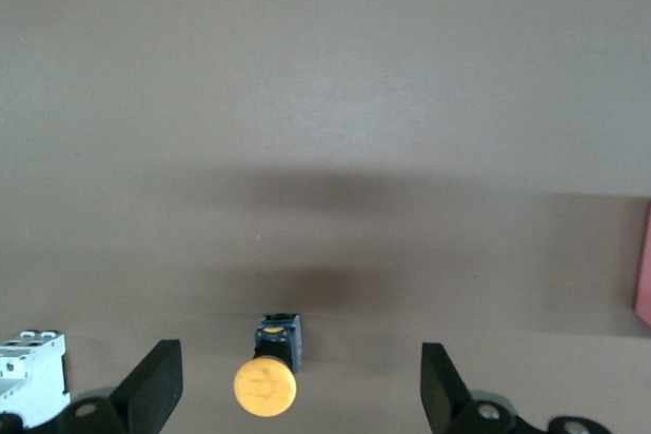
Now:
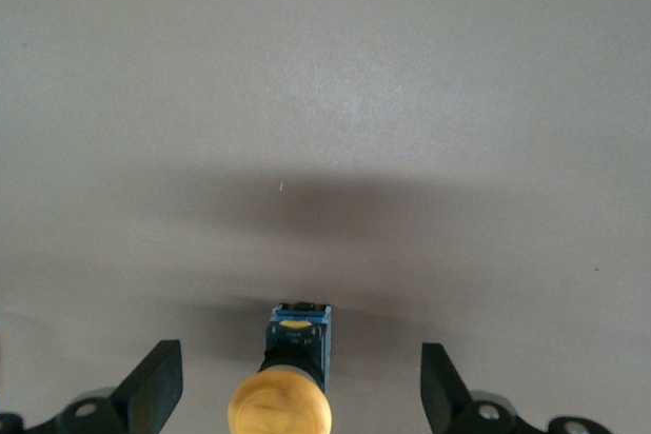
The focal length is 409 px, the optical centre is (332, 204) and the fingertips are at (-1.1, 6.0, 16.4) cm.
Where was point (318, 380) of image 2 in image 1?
[288, 363]
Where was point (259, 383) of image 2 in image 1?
[251, 367]
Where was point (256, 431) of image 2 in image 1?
[251, 395]
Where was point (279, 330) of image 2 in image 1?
[263, 334]
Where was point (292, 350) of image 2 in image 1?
[272, 346]
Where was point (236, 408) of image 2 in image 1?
[238, 382]
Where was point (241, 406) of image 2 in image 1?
[241, 381]
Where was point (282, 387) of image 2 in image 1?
[265, 368]
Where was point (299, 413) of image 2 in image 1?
[276, 382]
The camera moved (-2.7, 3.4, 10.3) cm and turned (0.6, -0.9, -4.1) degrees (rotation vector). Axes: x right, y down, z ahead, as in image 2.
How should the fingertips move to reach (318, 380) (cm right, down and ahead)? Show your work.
Same point in image 1: (288, 363)
Lens distortion: small
With the camera's turn undone = (288, 363) rotated by (-0.6, 0.9, 4.1) degrees = (283, 364)
Parallax in x = 283 - 318 = -35 px
Pixels from centre = 283 - 332 = -49 px
Depth = (focal length * move right - pixels from centre * move ahead) / parallax = (409 * (-2.7) - (-49) * 10.3) / (-35) = (-1104.3 - (-504.7)) / (-35) = -599.6 / (-35) = 17.1 cm
Right of the camera = (x - centre x) * depth / focal length = (318 - 332) * 17.1 / 409 = -0.6 cm
Down from the camera = (y - centre y) * depth / focal length = (380 - 204) * 17.1 / 409 = 7.4 cm
Offset = (right, down, depth) - fingertips = (-0.6, 7.4, 17.1) - (-1.1, 6.0, 16.4) = (0.5, 1.4, 0.7) cm
Would the fingertips close on that exact spot? maybe
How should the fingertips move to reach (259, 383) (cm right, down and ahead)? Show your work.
Same point in image 1: (251, 367)
Lens distortion: small
With the camera's turn undone = (251, 367) rotated by (-0.6, 0.9, 4.1) degrees = (246, 365)
Parallax in y = 365 - 383 = -18 px
Pixels from centre = 365 - 204 = 161 px
Depth = (focal length * move down - pixels from centre * move ahead) / parallax = (409 * 3.4 - 161 * 10.3) / (-18) = (1390.6 - 1658.3) / (-18) = -267.7 / (-18) = 14.9 cm
Right of the camera = (x - centre x) * depth / focal length = (259 - 332) * 14.9 / 409 = -2.7 cm
Down from the camera = (y - centre y) * depth / focal length = (383 - 204) * 14.9 / 409 = 6.5 cm
Offset = (right, down, depth) - fingertips = (-2.7, 6.5, 14.9) - (-1.1, 6.0, 16.4) = (-1.6, 0.5, -1.5) cm
Would the fingertips close on that exact spot? yes
